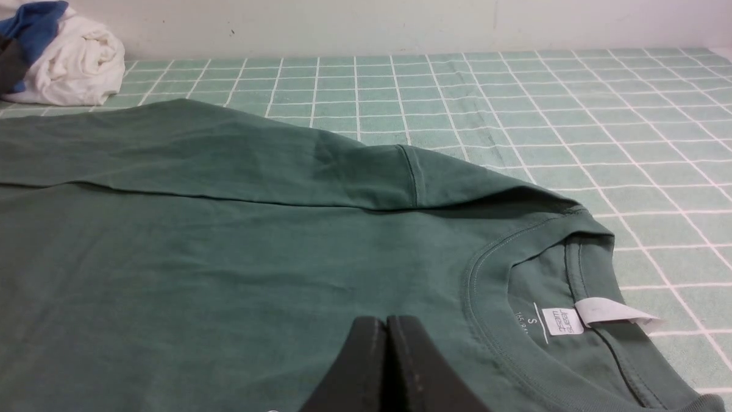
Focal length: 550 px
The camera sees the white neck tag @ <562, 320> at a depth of thirty-two centimetres.
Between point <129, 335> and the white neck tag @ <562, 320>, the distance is twenty-five centimetres.
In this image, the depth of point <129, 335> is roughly thirty-two centimetres.
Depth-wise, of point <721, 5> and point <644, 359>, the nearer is point <644, 359>.
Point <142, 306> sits thirty-four centimetres from the camera.
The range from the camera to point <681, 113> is fifty-six centimetres.
